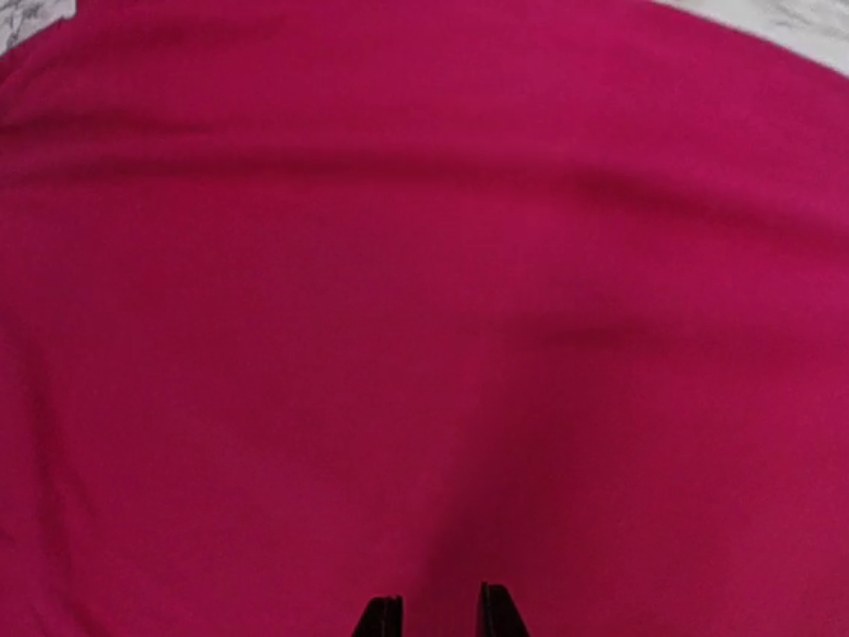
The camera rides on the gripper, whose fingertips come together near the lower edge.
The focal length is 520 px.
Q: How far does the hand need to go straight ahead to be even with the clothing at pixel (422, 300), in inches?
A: 4
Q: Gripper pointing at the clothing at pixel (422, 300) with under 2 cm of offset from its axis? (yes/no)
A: no
